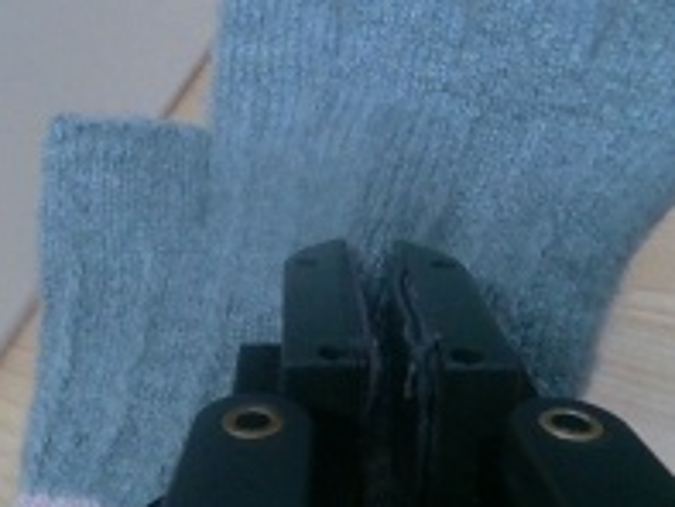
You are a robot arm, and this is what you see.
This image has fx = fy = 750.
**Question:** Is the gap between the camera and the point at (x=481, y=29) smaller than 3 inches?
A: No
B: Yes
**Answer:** A

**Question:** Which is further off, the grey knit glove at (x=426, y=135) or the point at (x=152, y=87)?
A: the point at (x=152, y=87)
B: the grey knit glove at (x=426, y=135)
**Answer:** A

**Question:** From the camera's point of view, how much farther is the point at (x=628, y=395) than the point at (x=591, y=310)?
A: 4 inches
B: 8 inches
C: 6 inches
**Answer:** A

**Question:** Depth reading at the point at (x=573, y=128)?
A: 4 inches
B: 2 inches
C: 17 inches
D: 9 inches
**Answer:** A

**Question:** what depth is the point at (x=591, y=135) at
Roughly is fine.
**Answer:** 4 inches.

